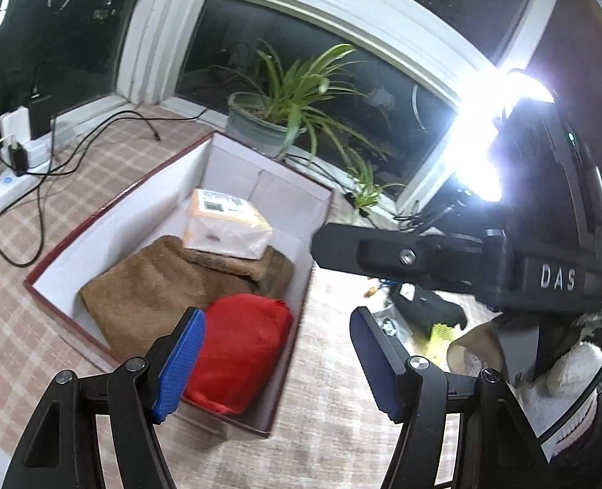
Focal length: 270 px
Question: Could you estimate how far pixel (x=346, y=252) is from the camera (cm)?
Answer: 9.9

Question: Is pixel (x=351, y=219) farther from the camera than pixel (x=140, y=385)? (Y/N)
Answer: Y

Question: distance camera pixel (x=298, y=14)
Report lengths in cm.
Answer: 37.7

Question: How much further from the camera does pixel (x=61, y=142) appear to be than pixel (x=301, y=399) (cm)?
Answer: 4.6

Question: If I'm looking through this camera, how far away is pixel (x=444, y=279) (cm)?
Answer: 7.2

